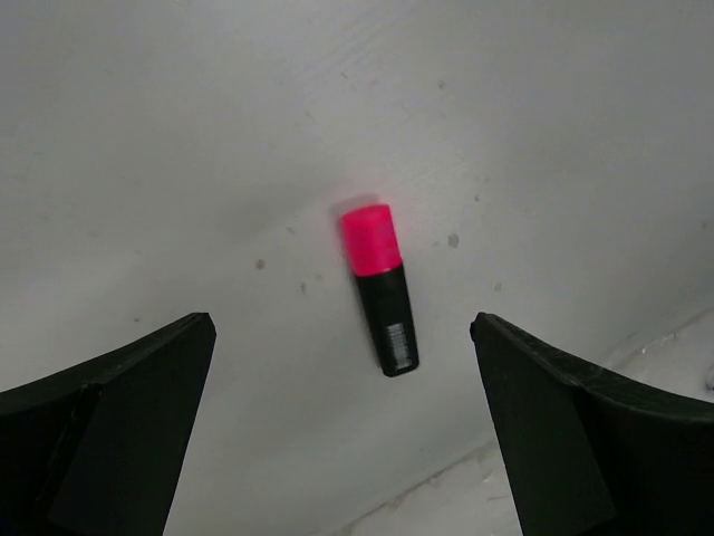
**Question:** the pink-capped highlighter how wide
Give it in cm. Answer in JSON.
**Answer:** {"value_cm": 2.6}

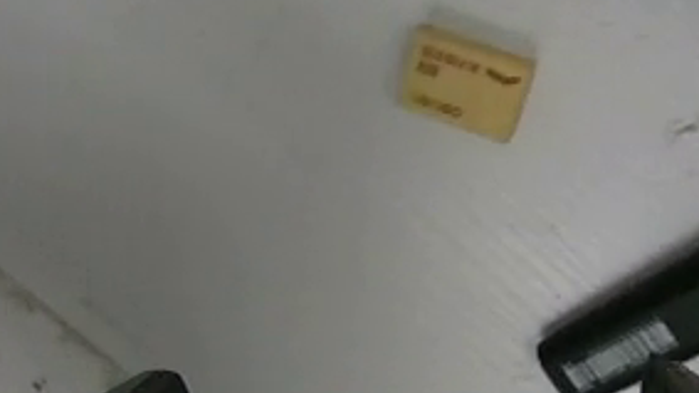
**Question:** the small tan block how wide
Give it in cm. Answer in JSON.
**Answer:** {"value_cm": 2.2}

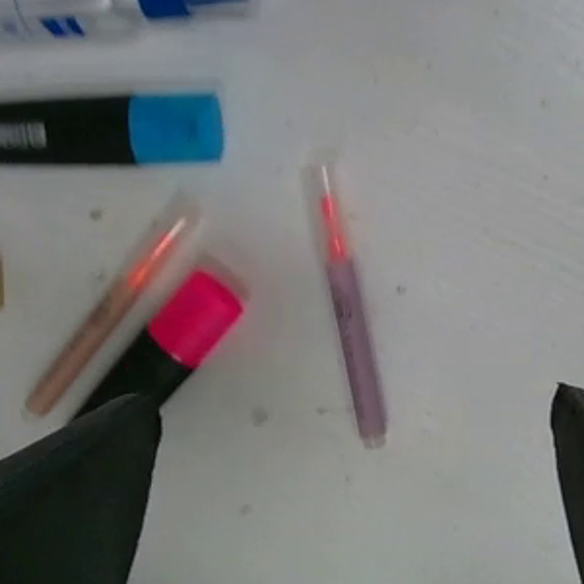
**Question:** the blue cap at pixel (175, 129) how wide
Give it in cm. Answer in JSON.
**Answer:** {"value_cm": 2.4}

